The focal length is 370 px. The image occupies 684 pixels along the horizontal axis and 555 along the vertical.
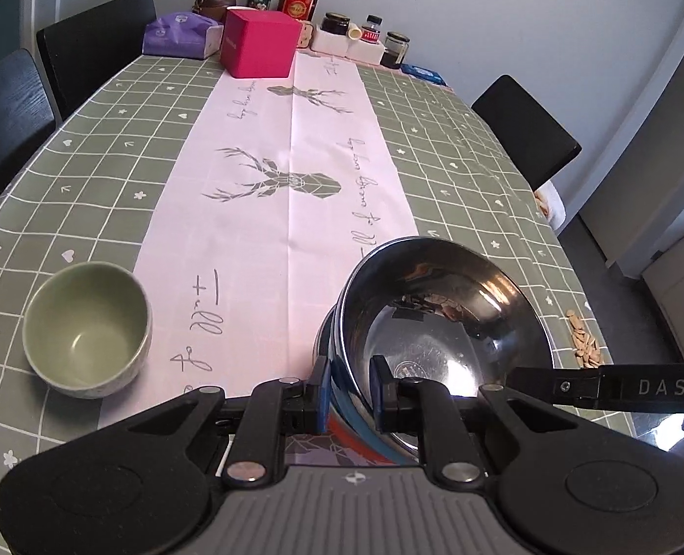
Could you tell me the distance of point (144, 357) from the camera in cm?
20.4

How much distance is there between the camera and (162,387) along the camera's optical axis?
9.04 inches

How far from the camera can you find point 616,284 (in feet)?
6.440

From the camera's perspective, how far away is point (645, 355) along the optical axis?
1.583 metres

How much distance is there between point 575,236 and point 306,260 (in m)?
2.444

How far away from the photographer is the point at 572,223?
2.272 m

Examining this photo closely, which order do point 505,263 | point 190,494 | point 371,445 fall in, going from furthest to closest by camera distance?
point 505,263 > point 371,445 > point 190,494

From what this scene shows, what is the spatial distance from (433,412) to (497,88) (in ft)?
3.175

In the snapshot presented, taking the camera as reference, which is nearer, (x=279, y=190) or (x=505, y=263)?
(x=279, y=190)

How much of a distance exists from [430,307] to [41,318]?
0.851 ft

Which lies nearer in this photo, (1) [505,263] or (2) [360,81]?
(1) [505,263]

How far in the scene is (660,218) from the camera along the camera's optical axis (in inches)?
64.89

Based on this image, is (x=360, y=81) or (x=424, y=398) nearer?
(x=424, y=398)

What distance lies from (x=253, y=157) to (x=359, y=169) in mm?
140

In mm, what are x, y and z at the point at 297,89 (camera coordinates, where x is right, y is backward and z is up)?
(-82, -595, 337)

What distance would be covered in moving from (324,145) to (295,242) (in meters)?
0.202

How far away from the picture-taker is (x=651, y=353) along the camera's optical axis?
5.304 ft

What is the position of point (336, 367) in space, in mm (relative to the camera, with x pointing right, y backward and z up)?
(-2, -144, -36)

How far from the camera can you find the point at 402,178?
0.492 metres

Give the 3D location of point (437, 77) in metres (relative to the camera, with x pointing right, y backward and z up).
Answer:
(0.268, -0.907, 0.571)

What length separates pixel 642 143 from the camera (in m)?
1.767

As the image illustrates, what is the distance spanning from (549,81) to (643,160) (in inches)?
62.23

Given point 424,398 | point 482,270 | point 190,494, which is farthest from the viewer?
point 482,270
